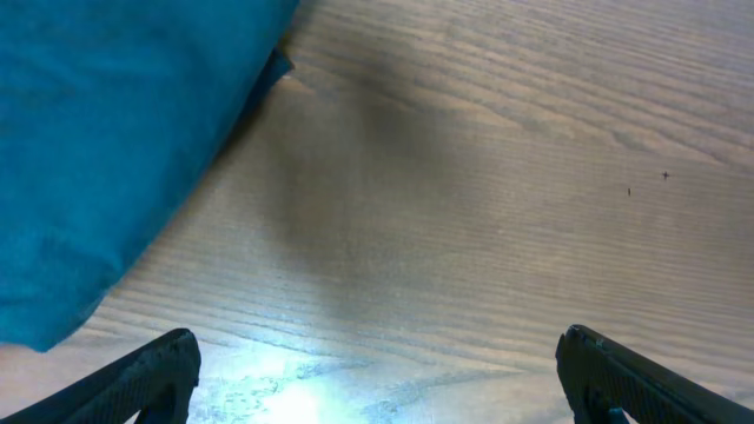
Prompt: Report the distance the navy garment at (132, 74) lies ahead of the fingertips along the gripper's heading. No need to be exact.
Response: 12 cm

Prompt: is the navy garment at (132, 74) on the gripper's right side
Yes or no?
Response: no

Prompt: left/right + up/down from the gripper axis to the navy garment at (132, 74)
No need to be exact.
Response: left by 12 cm, up by 5 cm

